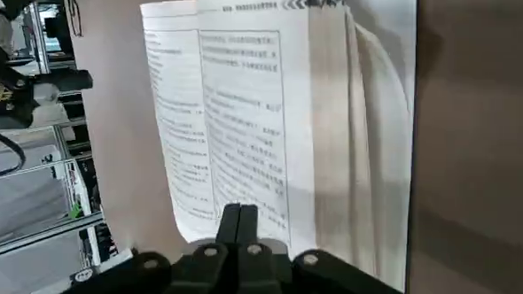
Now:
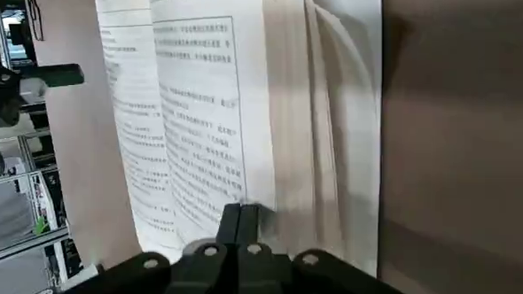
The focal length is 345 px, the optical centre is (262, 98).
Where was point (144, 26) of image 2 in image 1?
[189, 31]
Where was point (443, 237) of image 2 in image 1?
[468, 226]
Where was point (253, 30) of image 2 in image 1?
[301, 43]
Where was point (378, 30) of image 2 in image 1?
[412, 43]
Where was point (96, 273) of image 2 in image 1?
[130, 256]
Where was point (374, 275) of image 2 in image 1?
[404, 259]
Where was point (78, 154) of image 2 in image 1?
[115, 144]
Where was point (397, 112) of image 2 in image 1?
[428, 115]
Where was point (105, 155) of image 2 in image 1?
[144, 146]
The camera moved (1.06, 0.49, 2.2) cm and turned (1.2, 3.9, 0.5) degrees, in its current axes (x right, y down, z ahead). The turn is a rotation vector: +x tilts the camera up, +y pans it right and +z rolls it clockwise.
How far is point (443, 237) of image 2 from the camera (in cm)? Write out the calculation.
Match in image 1: (468, 226)
Lens distortion: small
Corrected for the turn = (468, 226) rotated by (-1.2, -3.9, -0.5) degrees = (440, 228)
Parallax in y = 228 - 237 = -9 px, too small to triangulate
Depth by eye ~ 12.9 cm
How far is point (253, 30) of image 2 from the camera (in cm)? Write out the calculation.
Match in image 1: (301, 43)
Lens distortion: small
Corrected for the turn = (301, 43) rotated by (-1.2, -3.9, -0.5) degrees = (277, 50)
Parallax in x = 277 - 253 = 24 px
Pixels from centre = 277 - 262 = 15 px
Depth = (focal length * move right - pixels from centre * move ahead) / parallax = (345 * 1.06 - 15 * 2.2) / 24 = (365.7 - 33) / 24 = 332.7 / 24 = 13.9 cm
